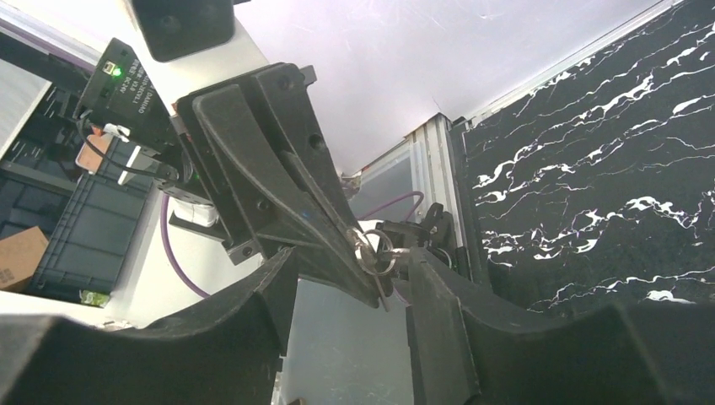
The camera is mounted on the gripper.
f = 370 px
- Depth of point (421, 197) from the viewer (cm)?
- ~69.7 cm
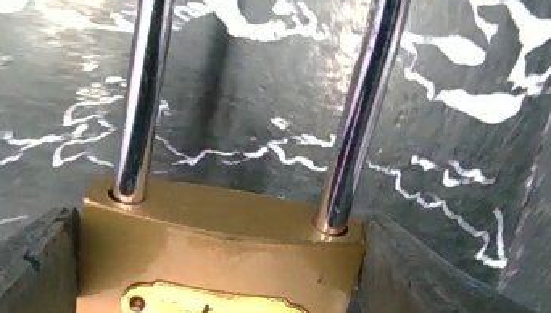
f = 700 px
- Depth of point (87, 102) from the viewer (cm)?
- ~21.0 cm
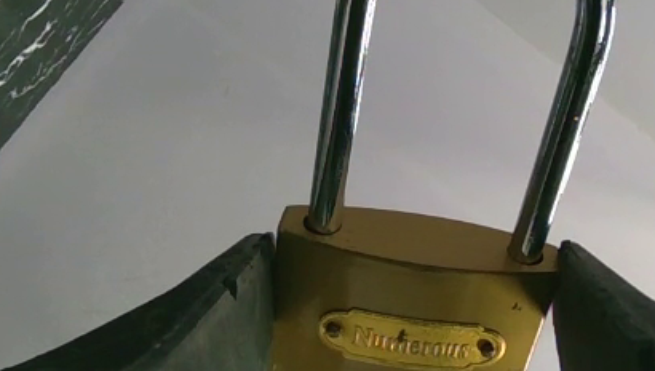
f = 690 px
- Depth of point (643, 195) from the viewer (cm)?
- ~88.6 cm
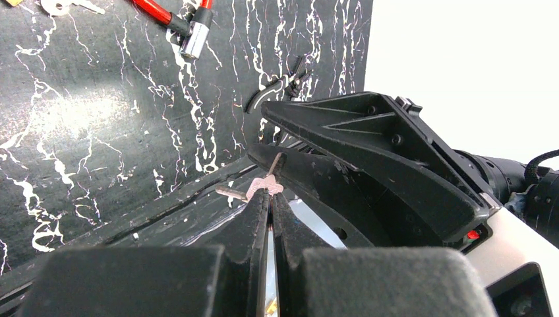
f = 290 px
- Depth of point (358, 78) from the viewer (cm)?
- ~72.8 cm
